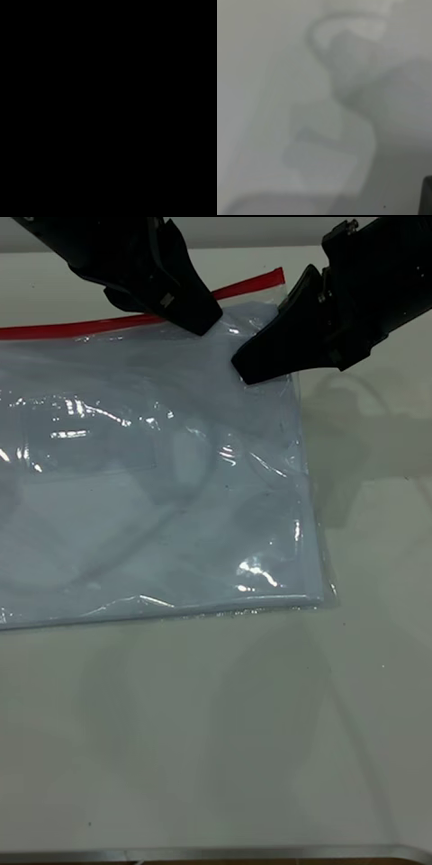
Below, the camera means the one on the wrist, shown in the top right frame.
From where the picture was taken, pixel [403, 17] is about 29.6 centimeters away.
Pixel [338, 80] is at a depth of 27.2 centimeters.
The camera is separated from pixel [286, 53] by 27.7 centimeters.
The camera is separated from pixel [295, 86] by 26.8 centimeters.
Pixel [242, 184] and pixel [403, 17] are 18.1 centimeters apart.
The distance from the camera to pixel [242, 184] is 24.1 centimeters.
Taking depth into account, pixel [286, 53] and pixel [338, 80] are 4.5 centimeters apart.
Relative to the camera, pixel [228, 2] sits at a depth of 28.7 centimeters.
